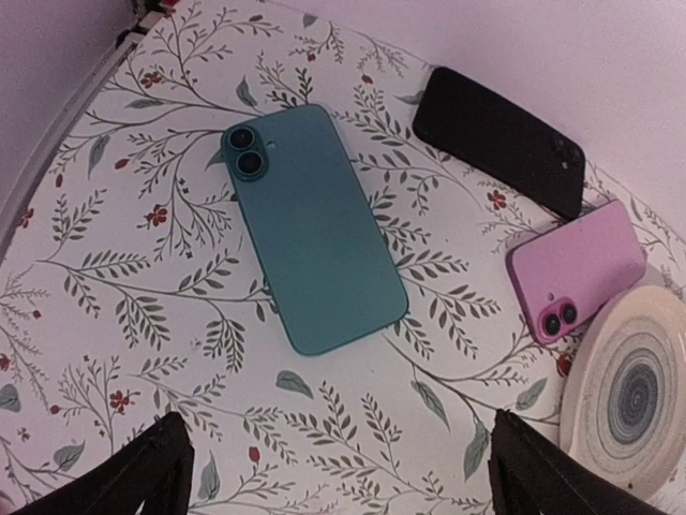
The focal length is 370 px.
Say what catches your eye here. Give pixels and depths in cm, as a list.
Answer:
- black phone (501, 141): 24.0 cm
- pink phone (576, 269): 22.5 cm

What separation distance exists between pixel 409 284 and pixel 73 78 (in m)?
0.332

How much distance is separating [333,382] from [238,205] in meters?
0.116

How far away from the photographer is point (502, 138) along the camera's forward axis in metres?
0.240

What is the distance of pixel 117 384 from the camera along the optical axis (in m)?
0.178

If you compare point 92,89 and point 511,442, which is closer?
point 511,442

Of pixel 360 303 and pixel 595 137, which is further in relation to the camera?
pixel 595 137

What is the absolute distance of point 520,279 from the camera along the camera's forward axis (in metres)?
0.218

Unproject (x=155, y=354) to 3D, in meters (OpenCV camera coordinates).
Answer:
(-0.105, 0.058, 0.185)

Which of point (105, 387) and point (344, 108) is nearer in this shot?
point (105, 387)

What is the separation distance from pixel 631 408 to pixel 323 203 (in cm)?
28.6

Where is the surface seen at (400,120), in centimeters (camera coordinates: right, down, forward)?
(4.2, -9.0, 23.8)

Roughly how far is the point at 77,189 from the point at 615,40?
359mm

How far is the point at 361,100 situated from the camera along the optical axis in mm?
237

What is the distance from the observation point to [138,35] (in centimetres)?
24.7

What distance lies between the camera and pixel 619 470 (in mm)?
196

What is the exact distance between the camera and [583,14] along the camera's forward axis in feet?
0.506

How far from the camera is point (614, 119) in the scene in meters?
0.209
